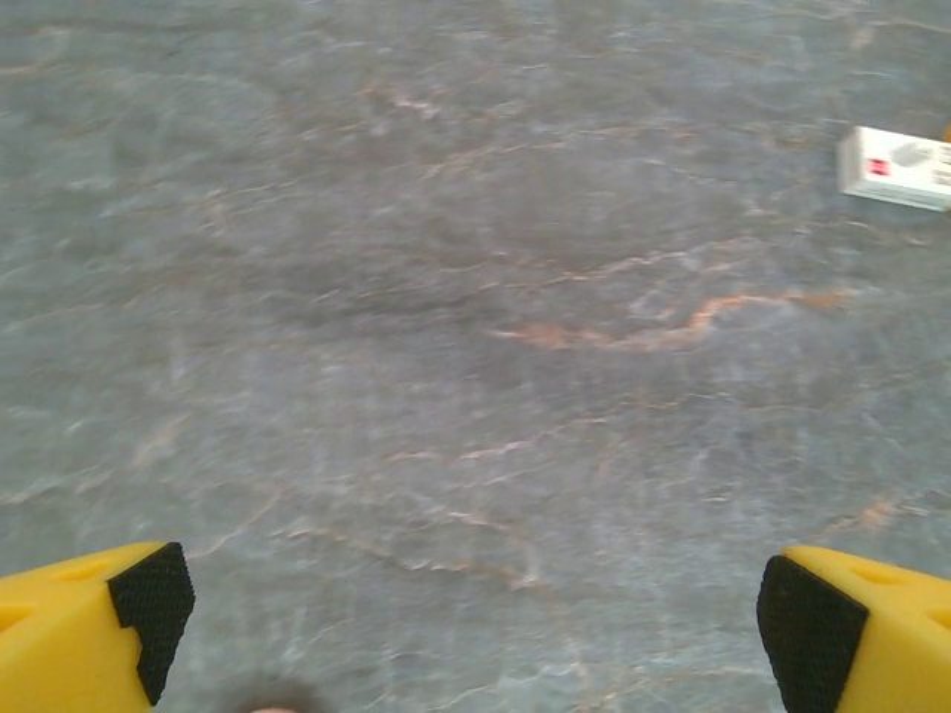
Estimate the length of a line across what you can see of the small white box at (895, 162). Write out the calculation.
Actual size: about 3.4 cm
Edge pixels: (889, 203), (901, 134)
Apparent size = sqrt((901 - 889)^2 + (203 - 134)^2) = 70 px
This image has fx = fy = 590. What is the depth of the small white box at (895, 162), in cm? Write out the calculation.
Distance from the camera = focal length * actual size / apparent size = 590 * 3.4 / 70 = 28.7 cm
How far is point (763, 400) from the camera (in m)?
0.26
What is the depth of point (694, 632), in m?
0.23
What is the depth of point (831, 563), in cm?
8.0
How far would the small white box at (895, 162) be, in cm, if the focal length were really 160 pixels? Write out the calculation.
Distance from the camera = focal length * actual size / apparent size = 160 * 3.4 / 70 = 7.8 cm
